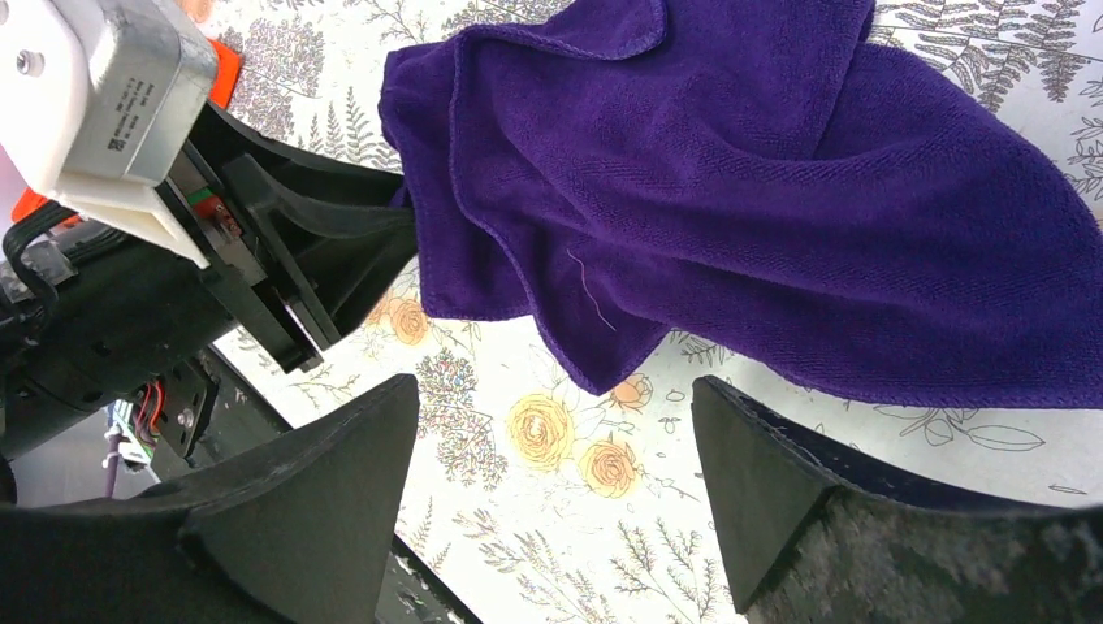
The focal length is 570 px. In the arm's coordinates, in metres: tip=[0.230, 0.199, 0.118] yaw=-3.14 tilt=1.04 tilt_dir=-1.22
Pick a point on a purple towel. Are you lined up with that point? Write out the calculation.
Purple towel: pixel (706, 169)
Spot straight below the gripper: (689, 373)
Offset right in the image ≈ 0.022 m
Offset up in the image ≈ 0.074 m
Image right, in the arm's axes = (cos(yaw), sin(yaw)) = (cos(-3.14), sin(-3.14)) = (-1.000, -0.002)
Image up, in the arm's axes = (-sin(yaw), cos(yaw)) = (0.002, -1.000)
Move = offset right × image right + offset up × image up = 0.022 × (-1.000, -0.002) + 0.074 × (0.002, -1.000) = (-0.022, -0.074) m
Target = tip + move = (0.230, 0.199) + (-0.022, -0.074) = (0.208, 0.125) m
Length of the move = √((-0.022)² + (-0.074)²) = 0.077 m
Lined up (within 0.02 m)? 0.077 ≥ 0.02, so no
